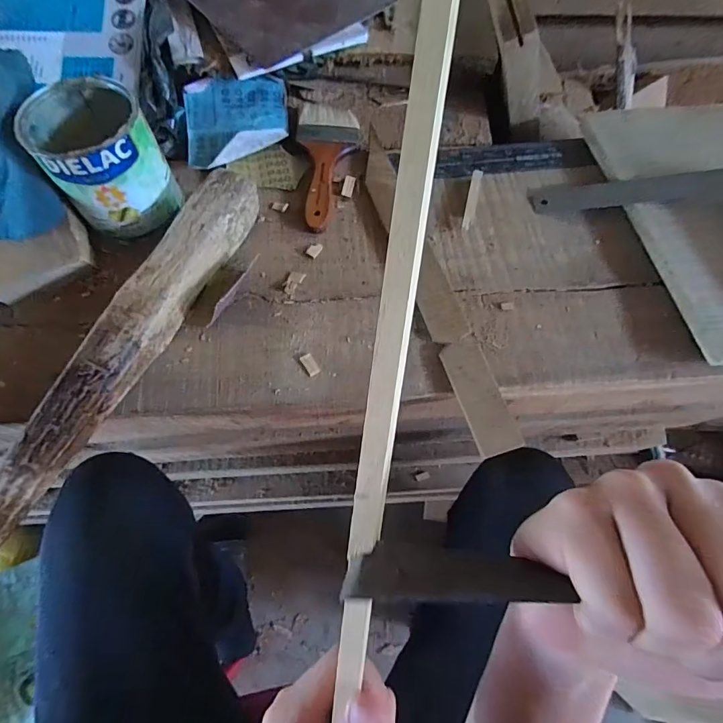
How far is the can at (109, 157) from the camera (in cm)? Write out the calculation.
Edge pixels: (45, 87), (165, 225)
Physical size ≈ 17.2 cm
Size in pixels = √((165 - 45)² + (225 - 87)²) = 183 px
Focal length ≈ 430 px
Distance = focal length × physical size / size in pixels = 430 × 17.2 / 183 = 40.4 cm
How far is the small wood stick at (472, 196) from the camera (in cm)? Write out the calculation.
Edge pixels: (478, 170), (466, 230)
Physical size ≈ 6.7 cm
Size in pixels = √((478 - 466)² + (230 - 170)²) = 61 px
Distance = focal length × physical size / size in pixels = 430 × 6.7 / 61 = 47.2 cm
